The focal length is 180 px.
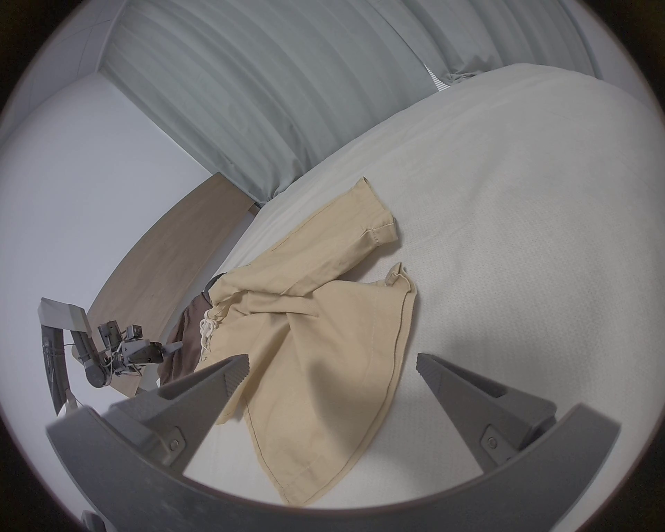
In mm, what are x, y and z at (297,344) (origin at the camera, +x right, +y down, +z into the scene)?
(-33, 73, 161)

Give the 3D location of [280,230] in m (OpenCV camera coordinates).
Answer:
(-0.151, -0.105, 0.511)

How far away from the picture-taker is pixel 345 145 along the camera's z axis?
0.88m

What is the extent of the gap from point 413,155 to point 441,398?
348 millimetres

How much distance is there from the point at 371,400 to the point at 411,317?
0.06 m

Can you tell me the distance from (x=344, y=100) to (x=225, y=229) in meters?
1.07

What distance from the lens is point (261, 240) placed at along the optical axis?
0.61m

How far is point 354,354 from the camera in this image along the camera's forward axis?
0.431ft

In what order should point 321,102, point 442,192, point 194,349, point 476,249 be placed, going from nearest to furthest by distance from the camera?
1. point 476,249
2. point 442,192
3. point 194,349
4. point 321,102

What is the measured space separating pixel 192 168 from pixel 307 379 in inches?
64.94

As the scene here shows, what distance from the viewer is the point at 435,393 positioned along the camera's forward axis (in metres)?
0.07

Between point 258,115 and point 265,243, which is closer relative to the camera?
point 265,243

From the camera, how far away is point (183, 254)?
847 millimetres

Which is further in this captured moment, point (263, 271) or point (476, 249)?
point (263, 271)

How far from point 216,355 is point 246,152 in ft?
4.25

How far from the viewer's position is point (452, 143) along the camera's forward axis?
0.709 ft

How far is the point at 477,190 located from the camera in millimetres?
137

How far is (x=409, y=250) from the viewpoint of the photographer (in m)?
0.15

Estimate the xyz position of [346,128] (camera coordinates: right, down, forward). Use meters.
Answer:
(0.083, -0.793, 0.873)

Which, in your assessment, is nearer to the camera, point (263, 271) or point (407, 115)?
point (263, 271)

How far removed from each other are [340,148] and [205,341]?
44.93 inches

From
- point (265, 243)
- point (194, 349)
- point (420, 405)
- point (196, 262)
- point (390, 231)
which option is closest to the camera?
point (420, 405)

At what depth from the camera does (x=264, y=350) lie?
187mm
